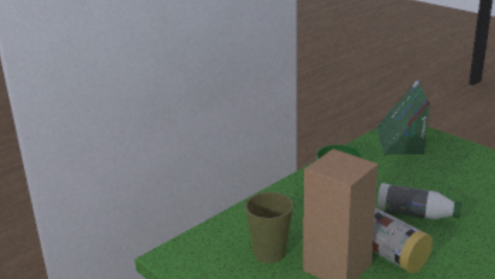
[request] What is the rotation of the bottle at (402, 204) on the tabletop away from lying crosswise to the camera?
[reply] 22°
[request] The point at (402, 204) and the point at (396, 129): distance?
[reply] 11in
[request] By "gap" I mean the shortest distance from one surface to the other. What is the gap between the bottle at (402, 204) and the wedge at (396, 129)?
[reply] 7in
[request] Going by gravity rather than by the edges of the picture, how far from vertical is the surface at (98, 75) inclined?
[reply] 0°
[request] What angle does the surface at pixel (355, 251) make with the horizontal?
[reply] 90°
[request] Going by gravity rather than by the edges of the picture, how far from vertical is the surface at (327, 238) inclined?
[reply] 0°
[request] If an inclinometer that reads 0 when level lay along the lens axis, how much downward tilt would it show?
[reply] 27°
